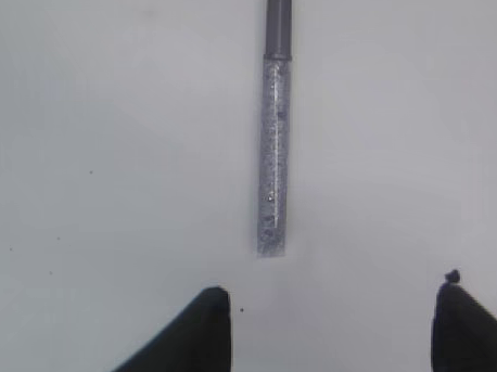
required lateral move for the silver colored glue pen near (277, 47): Left.
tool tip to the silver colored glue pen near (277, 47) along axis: 161 mm.
